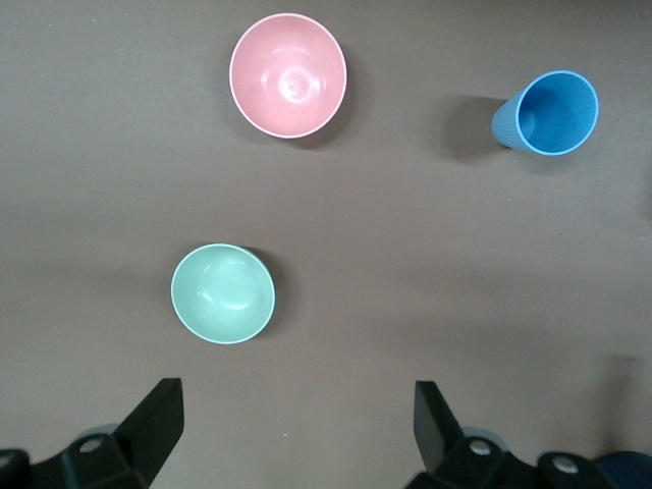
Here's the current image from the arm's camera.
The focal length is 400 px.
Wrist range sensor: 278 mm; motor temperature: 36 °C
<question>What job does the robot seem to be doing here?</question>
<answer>Possibly picking up or sorting tableware</answer>
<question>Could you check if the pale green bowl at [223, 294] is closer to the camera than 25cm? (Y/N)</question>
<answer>N</answer>
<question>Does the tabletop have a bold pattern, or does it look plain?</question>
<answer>It looks plain grey, with only soft shadows and faint smudges.</answer>
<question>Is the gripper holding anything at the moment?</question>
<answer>No, the gripper's jaws are open and not holding anything.</answer>
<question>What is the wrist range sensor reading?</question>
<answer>The wrist range sensor reads 278 mm.</answer>
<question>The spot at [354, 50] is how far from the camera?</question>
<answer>49.1cm</answer>
